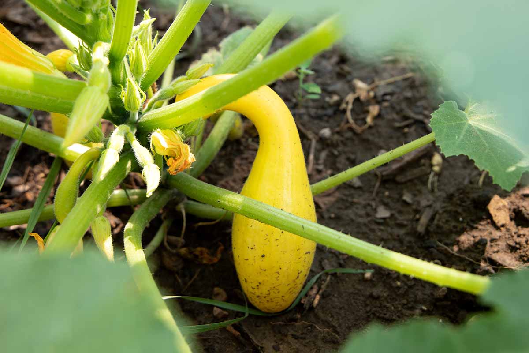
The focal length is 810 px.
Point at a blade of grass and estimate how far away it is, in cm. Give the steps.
Pixel: (42, 200)
Edges: (19, 252), (58, 158)
Apparent size = √((58 − 19)² + (252 − 158)²) = 102 px
True size ≈ 8.9 cm
Depth = focal length × true size / apparent size = 810 × 8.9 / 102 = 70.7 cm
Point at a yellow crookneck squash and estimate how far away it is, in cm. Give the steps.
Pixel: (277, 188)
Edges: (262, 87), (278, 309)
Apparent size = √((278 − 262)² + (309 − 87)²) = 223 px
True size ≈ 18.6 cm
Depth = focal length × true size / apparent size = 810 × 18.6 / 223 = 67.6 cm
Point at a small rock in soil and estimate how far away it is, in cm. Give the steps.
Pixel: (500, 212)
Edges: (493, 196), (507, 226)
Apparent size = √((507 − 493)² + (226 − 196)²) = 33 px
True size ≈ 3.1 cm
Depth = focal length × true size / apparent size = 810 × 3.1 / 33 = 76.1 cm
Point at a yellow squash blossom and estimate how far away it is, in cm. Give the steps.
Pixel: (172, 150)
Edges: (156, 130), (187, 167)
Apparent size = √((187 − 156)² + (167 − 130)²) = 48 px
True size ≈ 3.8 cm
Depth = focal length × true size / apparent size = 810 × 3.8 / 48 = 64.1 cm
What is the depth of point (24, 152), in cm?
86.4
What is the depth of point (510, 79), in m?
0.597
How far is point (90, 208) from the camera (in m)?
0.600
